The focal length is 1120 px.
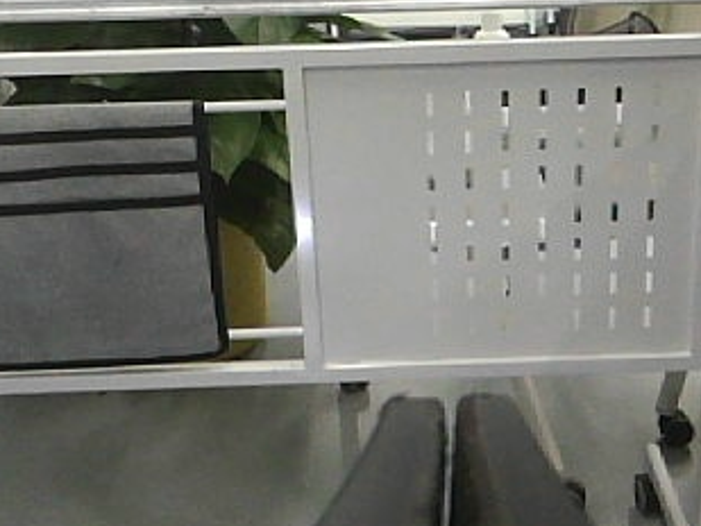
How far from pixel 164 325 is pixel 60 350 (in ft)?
0.399

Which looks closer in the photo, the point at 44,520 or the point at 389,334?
the point at 389,334

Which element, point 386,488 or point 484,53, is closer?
point 386,488

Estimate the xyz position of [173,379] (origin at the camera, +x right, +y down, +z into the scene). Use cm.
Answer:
(-19.7, 13.1, 129.5)

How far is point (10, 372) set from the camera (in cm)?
131.5

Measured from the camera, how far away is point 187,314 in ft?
4.148

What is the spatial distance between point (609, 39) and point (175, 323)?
22.08 inches

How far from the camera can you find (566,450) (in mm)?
1830

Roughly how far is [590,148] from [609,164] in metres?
0.027

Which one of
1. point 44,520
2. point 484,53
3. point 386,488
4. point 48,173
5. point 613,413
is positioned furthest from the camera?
point 613,413

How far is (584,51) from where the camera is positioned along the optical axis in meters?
1.119

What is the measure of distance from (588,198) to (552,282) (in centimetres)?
10.6

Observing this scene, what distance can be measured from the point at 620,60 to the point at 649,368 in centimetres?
36.0

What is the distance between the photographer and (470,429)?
0.355ft

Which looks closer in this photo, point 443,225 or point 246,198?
point 443,225

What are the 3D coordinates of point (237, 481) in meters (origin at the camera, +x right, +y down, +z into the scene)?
(-0.176, 0.344, 1.818)

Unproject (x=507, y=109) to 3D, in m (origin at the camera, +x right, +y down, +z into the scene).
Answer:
(0.162, -0.159, 1.156)

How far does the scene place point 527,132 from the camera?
116.5 centimetres

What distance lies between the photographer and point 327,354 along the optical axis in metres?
1.286

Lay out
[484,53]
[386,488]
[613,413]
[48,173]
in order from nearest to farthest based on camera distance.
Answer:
[386,488] < [484,53] < [48,173] < [613,413]

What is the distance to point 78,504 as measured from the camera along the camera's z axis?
70.78 inches

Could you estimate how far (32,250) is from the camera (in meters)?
1.239

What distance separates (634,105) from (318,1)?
34.2 centimetres
